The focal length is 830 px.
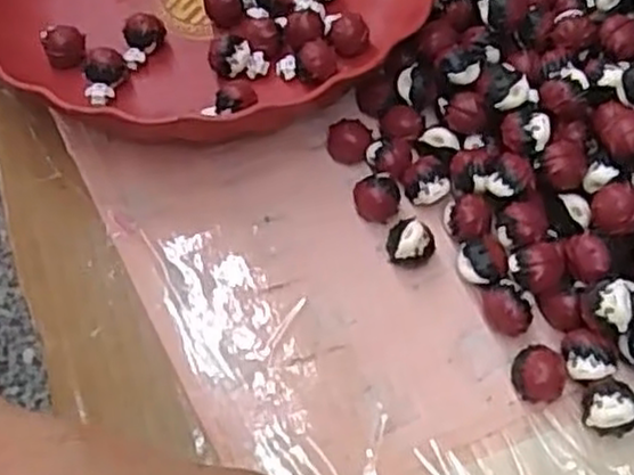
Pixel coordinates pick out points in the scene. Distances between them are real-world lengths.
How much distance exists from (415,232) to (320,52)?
108 millimetres

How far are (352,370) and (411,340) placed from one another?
0.087ft

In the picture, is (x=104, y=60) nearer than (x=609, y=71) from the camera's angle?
No

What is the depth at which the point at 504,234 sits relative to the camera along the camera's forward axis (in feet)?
1.092

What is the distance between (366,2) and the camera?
17.33 inches

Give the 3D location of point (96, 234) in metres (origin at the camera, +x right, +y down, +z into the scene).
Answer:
(-0.096, -0.002, 0.363)

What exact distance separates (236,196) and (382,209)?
67 millimetres

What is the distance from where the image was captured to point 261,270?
0.352 m

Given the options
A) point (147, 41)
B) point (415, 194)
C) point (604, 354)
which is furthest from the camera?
point (147, 41)

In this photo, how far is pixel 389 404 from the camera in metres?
0.323

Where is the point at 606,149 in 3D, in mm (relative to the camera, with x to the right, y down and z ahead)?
(114, -35, 324)

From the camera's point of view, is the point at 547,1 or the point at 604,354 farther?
the point at 547,1

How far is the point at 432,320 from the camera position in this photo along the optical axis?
0.340 m

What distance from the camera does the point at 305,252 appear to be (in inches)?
14.07

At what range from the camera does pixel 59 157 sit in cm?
38.6

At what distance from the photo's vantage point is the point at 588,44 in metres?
0.359

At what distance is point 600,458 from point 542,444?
0.82 inches

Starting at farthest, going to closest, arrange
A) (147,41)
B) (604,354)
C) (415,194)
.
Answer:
(147,41), (415,194), (604,354)

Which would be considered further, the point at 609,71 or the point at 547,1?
the point at 547,1

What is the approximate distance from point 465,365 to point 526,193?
7.2 cm

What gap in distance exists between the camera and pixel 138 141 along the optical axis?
1.276 ft

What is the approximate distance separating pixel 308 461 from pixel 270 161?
0.136 metres

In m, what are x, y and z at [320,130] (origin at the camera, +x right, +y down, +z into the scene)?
(0.002, -0.051, 0.389)
